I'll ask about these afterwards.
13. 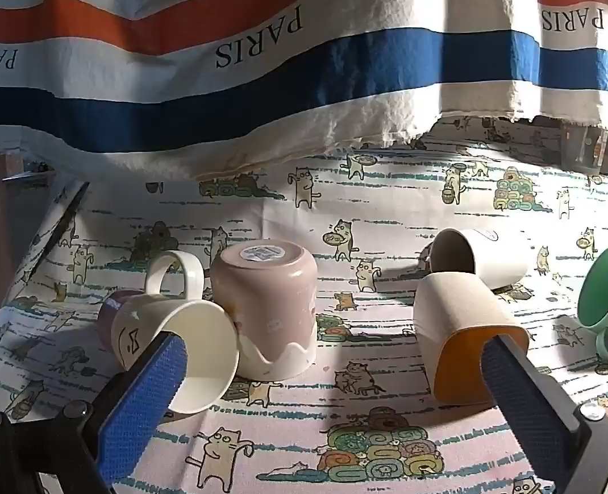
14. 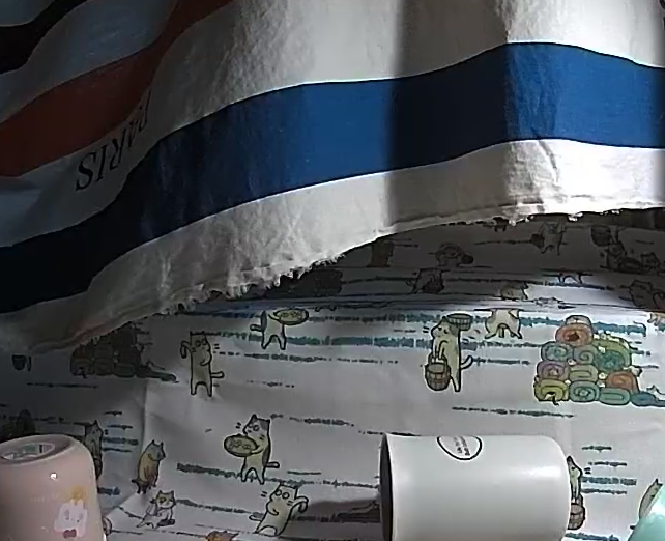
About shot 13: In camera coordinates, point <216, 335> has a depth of 24.0 cm.
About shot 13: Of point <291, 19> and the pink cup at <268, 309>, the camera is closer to the pink cup at <268, 309>.
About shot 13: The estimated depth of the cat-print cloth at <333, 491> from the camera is 16.0 cm.
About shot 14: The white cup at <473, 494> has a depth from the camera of 33.9 cm.
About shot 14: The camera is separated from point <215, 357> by 49.4 cm.
